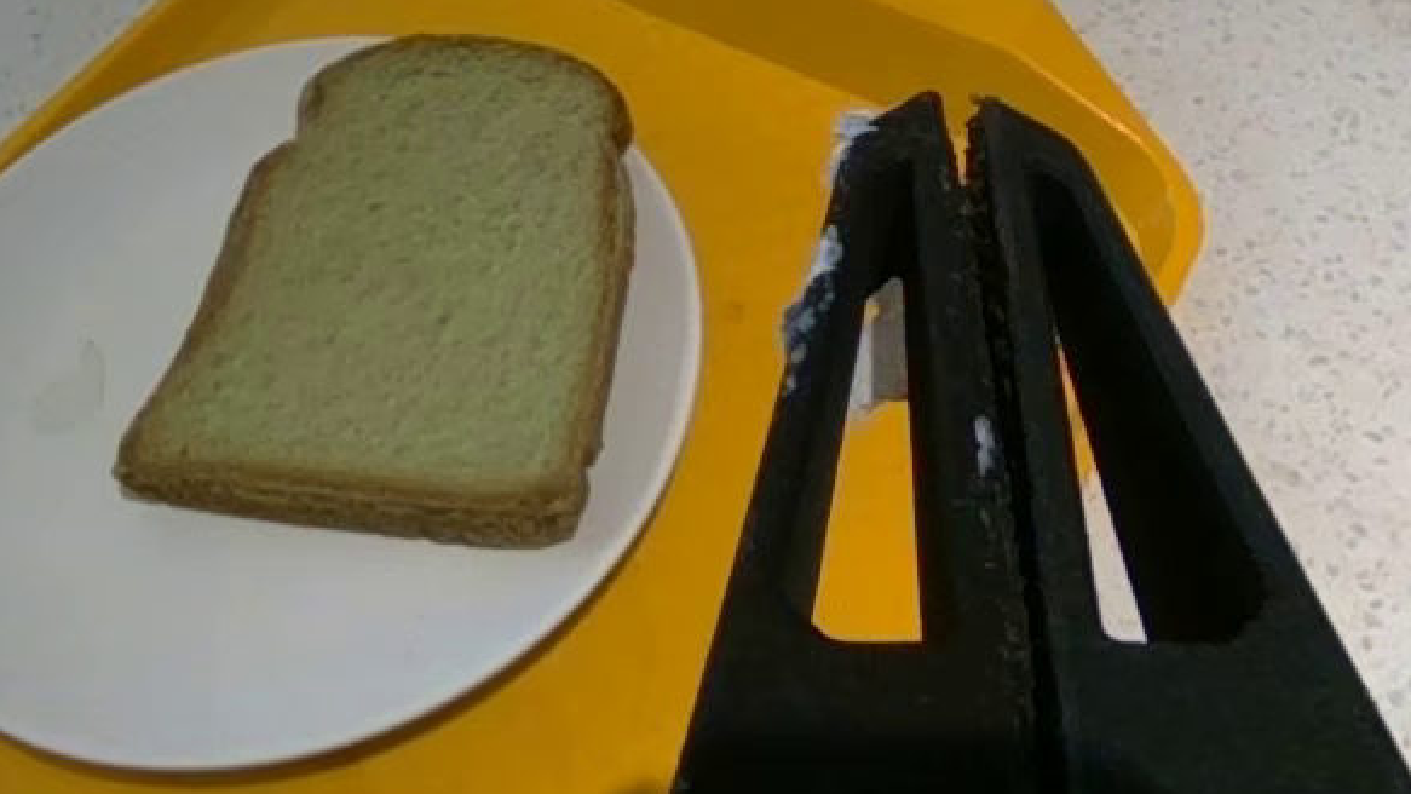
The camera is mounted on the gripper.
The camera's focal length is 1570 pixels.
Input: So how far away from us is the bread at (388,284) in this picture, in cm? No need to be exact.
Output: Estimated at 39 cm.
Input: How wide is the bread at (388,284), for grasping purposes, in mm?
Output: I'd say 104 mm.
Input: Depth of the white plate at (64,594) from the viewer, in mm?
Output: Depth: 356 mm.
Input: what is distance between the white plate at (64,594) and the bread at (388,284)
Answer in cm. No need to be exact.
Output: Somewhere around 10 cm.
